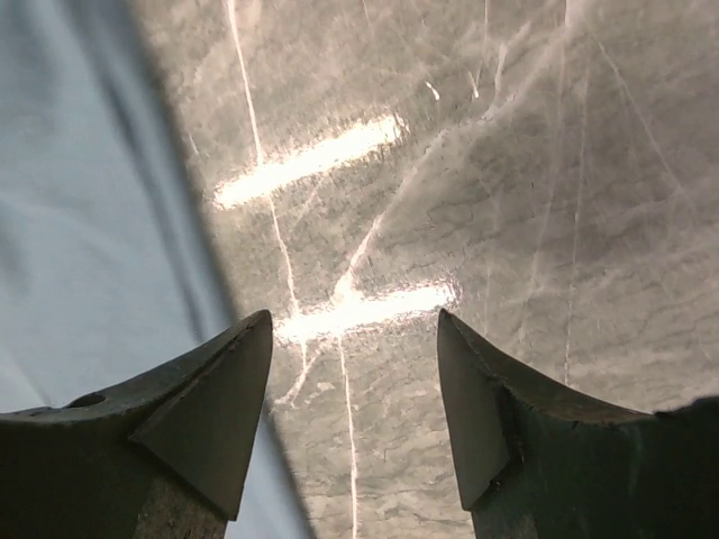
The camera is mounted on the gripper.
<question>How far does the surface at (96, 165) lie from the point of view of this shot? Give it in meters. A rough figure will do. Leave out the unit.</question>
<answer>0.21</answer>
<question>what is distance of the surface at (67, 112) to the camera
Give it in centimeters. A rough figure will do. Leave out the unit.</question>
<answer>21</answer>
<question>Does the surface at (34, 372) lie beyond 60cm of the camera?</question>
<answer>No.</answer>
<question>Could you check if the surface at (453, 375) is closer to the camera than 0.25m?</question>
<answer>Yes.</answer>
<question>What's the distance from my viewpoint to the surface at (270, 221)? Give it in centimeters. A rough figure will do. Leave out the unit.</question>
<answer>20</answer>
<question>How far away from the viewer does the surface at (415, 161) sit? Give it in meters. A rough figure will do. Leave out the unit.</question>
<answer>0.17</answer>
